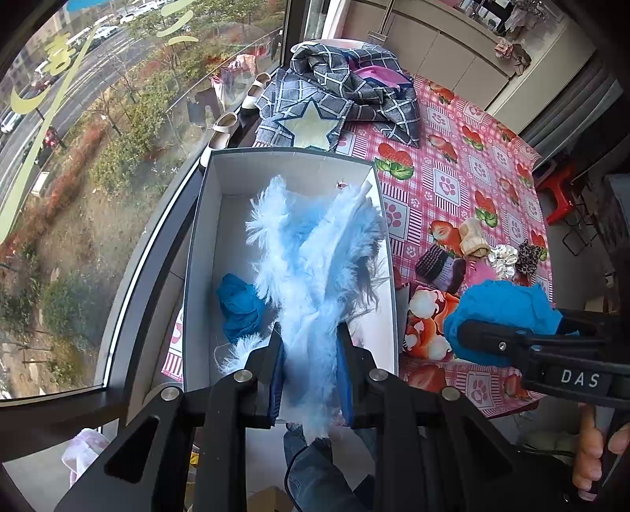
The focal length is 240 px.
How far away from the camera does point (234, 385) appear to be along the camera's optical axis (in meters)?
0.07

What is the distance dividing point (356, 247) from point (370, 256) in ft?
0.04

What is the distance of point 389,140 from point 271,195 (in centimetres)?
42.4

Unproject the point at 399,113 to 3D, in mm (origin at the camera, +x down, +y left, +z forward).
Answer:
(-309, -180, 385)

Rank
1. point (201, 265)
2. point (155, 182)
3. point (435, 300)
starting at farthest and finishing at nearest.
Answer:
1. point (155, 182)
2. point (435, 300)
3. point (201, 265)

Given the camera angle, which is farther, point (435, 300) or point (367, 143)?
point (367, 143)

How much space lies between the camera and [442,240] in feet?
1.23

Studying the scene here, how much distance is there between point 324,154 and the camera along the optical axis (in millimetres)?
269

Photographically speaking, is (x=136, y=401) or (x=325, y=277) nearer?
(x=325, y=277)

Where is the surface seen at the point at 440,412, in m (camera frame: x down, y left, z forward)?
(0.045, -0.041, 0.058)

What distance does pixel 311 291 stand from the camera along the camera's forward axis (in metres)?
0.11

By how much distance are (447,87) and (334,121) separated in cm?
156.1

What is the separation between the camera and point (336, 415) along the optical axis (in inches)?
3.94

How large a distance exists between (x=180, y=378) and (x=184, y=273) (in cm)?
62.2

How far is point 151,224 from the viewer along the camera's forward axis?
0.68 m

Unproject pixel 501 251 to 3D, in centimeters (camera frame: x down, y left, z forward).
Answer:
(-3.3, -37.6, 36.0)

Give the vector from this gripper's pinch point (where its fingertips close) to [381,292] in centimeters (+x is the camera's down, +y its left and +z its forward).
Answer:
(-0.9, -7.9, 12.5)

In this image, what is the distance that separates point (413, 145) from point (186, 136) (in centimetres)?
95.2

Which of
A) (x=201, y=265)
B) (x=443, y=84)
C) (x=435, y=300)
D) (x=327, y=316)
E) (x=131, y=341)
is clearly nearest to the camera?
(x=327, y=316)

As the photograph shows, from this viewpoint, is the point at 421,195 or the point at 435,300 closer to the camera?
the point at 435,300

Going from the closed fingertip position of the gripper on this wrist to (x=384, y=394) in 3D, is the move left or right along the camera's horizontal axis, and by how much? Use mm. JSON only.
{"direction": "right", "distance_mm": 24}

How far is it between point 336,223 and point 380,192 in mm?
186

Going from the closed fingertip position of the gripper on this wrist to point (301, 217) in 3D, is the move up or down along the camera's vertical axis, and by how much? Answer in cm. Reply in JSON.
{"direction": "up", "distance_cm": 6.0}

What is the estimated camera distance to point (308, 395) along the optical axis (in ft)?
0.34

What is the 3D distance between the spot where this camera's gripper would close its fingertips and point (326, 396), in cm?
3.8

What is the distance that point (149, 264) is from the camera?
644 millimetres

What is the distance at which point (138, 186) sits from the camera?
77.3 centimetres
